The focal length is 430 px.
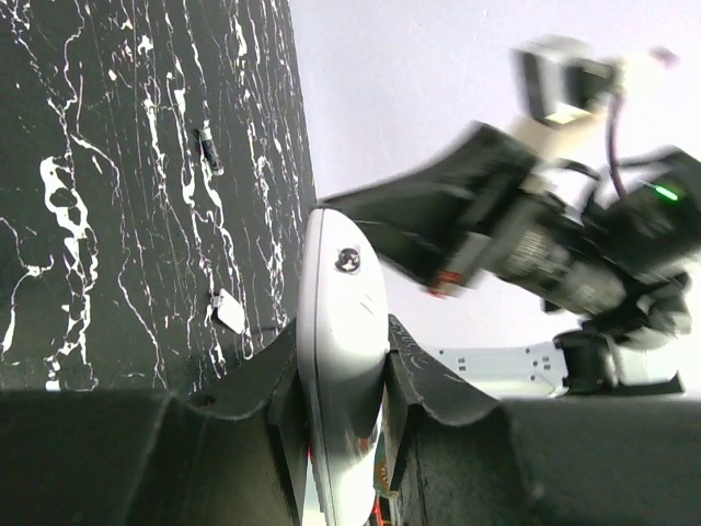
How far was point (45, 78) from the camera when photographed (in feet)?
0.719

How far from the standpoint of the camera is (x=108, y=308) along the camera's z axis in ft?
0.820

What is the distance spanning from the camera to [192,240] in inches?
13.67

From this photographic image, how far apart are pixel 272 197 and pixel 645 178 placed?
0.411m

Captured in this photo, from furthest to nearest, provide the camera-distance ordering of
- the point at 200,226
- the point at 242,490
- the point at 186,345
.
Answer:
the point at 200,226 → the point at 186,345 → the point at 242,490

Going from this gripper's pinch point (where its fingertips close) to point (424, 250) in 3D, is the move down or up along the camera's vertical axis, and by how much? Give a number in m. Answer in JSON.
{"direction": "up", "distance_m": 0.030}

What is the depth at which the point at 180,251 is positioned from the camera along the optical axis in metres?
0.330

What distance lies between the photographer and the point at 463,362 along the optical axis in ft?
1.744

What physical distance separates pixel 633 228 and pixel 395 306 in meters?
0.643

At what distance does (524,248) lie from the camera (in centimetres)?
26.5

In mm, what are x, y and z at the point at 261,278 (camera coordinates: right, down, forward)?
(-104, 14, 487)

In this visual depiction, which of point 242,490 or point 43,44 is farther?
point 43,44

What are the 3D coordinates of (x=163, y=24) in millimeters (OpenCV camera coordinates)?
(-149, -191, 333)

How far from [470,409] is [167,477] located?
0.049 metres

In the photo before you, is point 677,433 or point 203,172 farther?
point 203,172

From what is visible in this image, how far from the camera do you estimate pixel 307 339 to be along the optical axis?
0.284 ft

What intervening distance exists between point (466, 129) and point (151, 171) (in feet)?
2.014

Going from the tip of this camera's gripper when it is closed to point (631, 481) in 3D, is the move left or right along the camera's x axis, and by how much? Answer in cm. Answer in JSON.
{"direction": "right", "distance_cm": 2.2}

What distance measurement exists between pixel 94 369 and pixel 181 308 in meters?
0.094

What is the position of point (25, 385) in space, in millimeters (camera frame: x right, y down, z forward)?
(-150, 54, 194)

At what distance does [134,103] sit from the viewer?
28.8 centimetres

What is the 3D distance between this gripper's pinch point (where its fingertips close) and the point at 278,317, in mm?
397

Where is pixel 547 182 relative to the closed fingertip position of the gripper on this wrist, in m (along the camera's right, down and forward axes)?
(0.108, -0.065, 0.083)

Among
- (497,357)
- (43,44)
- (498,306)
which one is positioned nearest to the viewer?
(43,44)

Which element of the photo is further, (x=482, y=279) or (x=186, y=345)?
(x=482, y=279)

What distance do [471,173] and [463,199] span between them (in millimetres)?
17

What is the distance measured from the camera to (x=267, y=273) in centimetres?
50.8
